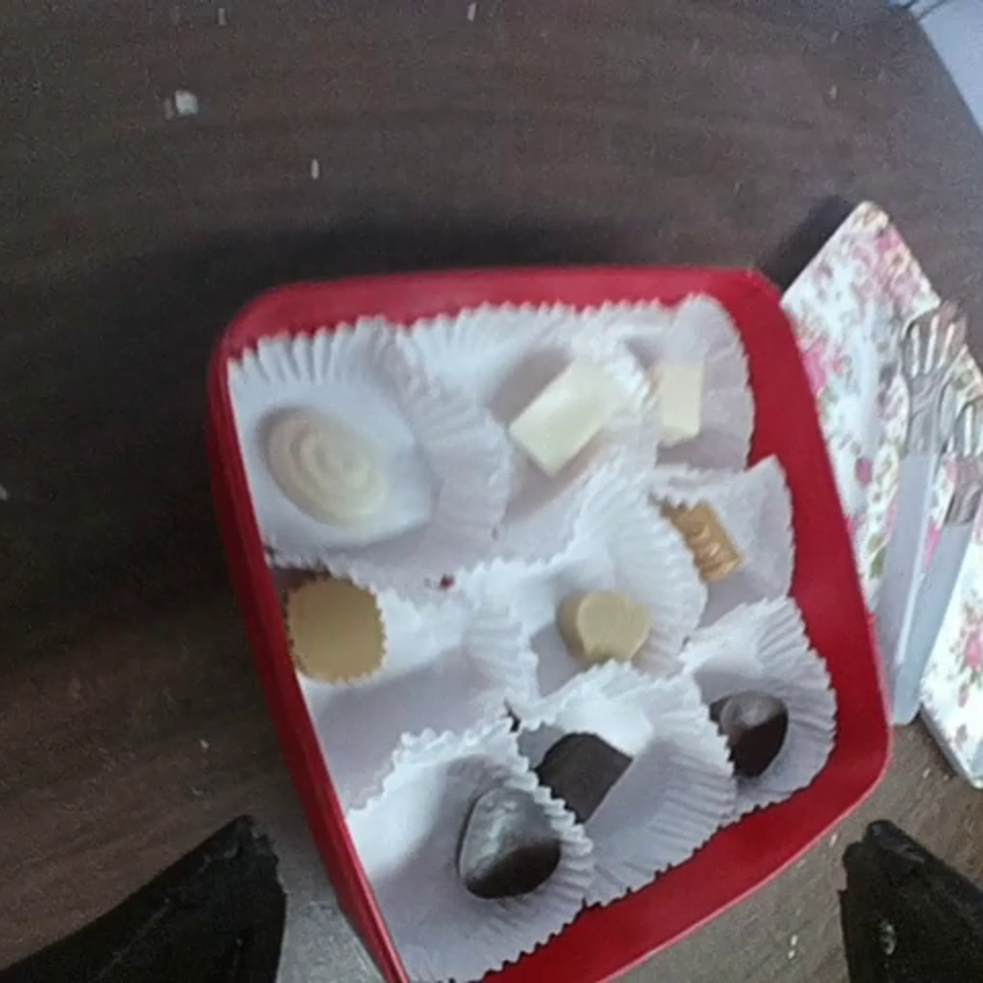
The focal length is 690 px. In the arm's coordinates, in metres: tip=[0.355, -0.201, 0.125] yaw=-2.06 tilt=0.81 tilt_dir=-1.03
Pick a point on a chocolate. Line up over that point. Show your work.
Chocolate: at (603, 625)
Going straight down, the gripper lands at: (401, 784)
Error right in the image ≈ 0.066 m
Error up in the image ≈ 0.046 m
Image right, in the arm's axes = (cos(yaw), sin(yaw)) = (cos(-2.06), sin(-2.06)) = (-0.470, -0.883)
Image up, in the arm's axes = (-sin(yaw), cos(yaw)) = (0.883, -0.470)
Move = error right × image right + error up × image up = 0.066 × (-0.470, -0.883) + 0.046 × (0.883, -0.470) = (0.010, -0.080) m
Target = tip + move = (0.355, -0.201) + (0.010, -0.080) = (0.365, -0.281) m
Length of the move = √(0.010² + (-0.080)²) = 0.081 m
Lined up before moving (within 0.02 m)? 0.081 ≥ 0.02, so no
